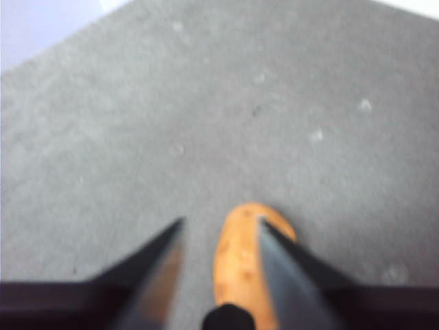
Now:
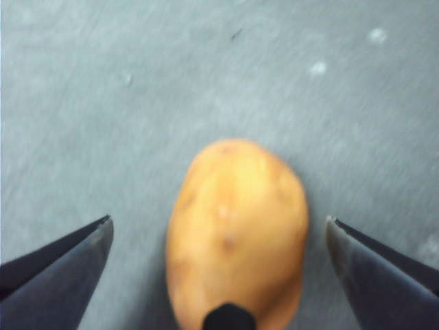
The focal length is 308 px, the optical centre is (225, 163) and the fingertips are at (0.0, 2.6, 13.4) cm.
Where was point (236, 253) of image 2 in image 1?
[252, 279]
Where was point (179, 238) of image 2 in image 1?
[220, 270]
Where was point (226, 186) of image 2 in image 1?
[246, 239]
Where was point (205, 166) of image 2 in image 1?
[234, 223]
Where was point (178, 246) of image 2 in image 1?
[219, 274]
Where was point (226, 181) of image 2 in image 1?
[246, 235]
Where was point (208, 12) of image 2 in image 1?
[236, 92]
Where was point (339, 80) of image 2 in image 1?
[333, 145]
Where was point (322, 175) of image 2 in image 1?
[317, 220]
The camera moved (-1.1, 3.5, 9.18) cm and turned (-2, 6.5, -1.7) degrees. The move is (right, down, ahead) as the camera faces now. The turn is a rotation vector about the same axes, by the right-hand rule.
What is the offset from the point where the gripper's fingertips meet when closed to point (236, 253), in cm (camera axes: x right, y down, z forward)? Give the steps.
Same point in image 1: (252, 279)
Lens distortion: small, but the point shifts too little to triangulate reliably
Depth by eye ≈ 10.9 cm
Right of the camera = (x - centre x) * depth / focal length = (236 - 225) * 10.9 / 308 = 0.4 cm
Down from the camera = (y - centre y) * depth / focal length = (253 - 163) * 10.9 / 308 = 3.2 cm
Offset = (right, down, depth) - fingertips = (0.4, 3.2, 10.9) - (0.0, 2.6, 13.4) = (0.4, 0.6, -2.5) cm
Would closing now pinch that exact spot? maybe
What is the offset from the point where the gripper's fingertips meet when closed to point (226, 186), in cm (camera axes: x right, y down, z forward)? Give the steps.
Same point in image 1: (246, 239)
Lens distortion: small
Without the rotation = (246, 239) rotated by (2, -6.5, 1.7) degrees = (209, 228)
Shift in y = 228 - 186 = 42 px
Pixels from centre = 228 - 163 = 65 px
Depth = (focal length * move down - pixels from centre * move ahead) / shift = (308 * 3.5 - 65 * 9.18) / 42 = (1078 - 596.7) / 42 = 481.3 / 42 = 11.5 cm
Right of the camera = (x - centre x) * depth / focal length = (226 - 225) * 11.5 / 308 = 0.0 cm
Down from the camera = (y - centre y) * depth / focal length = (186 - 163) * 11.5 / 308 = 0.9 cm
Offset = (right, down, depth) - fingertips = (0.0, 0.9, 11.5) - (0.0, 2.6, 13.4) = (0.0, -1.7, -1.9) cm
Would closing now pinch that exact spot? no
